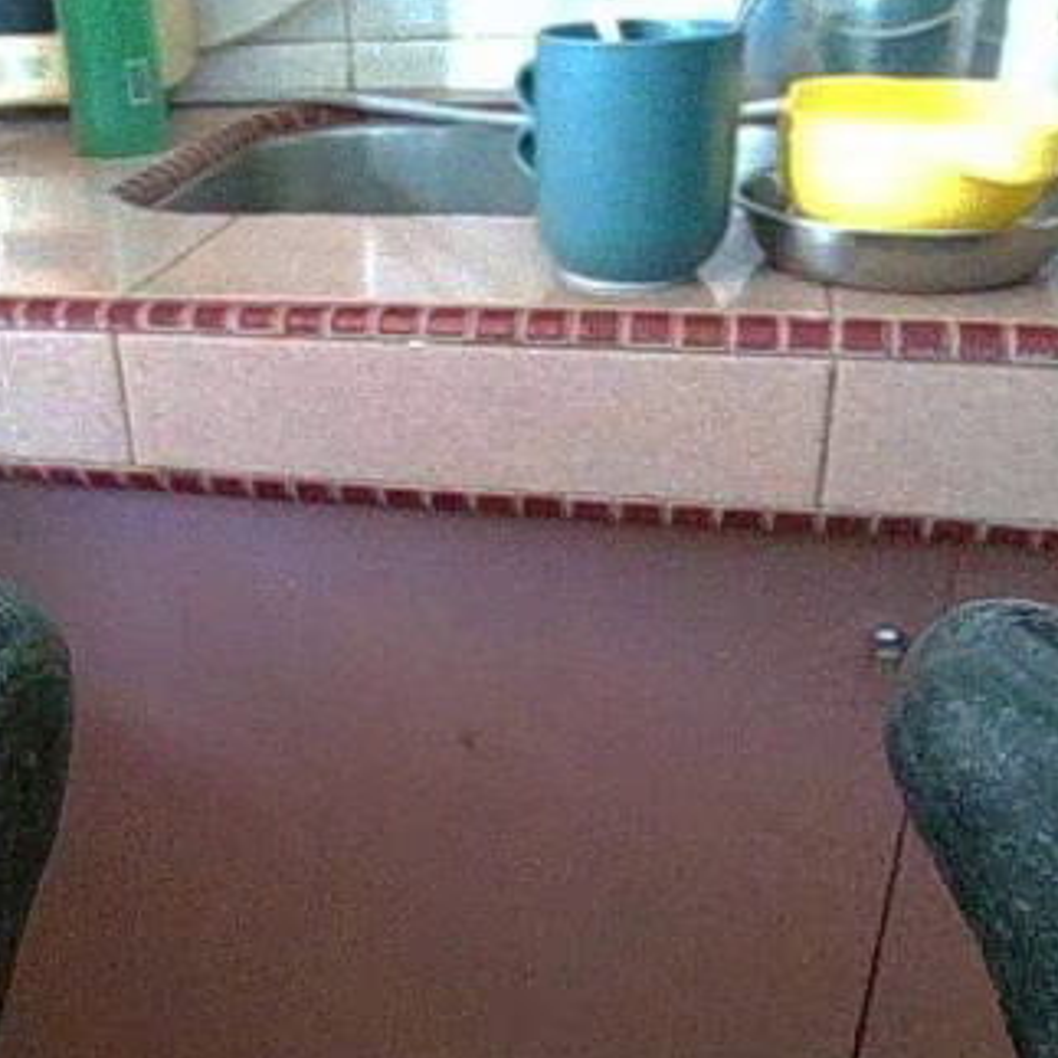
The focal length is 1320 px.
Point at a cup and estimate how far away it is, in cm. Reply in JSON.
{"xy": [633, 149], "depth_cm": 48.3}
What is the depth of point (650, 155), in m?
0.484
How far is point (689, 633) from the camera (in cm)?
59.4
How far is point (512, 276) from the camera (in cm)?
53.7
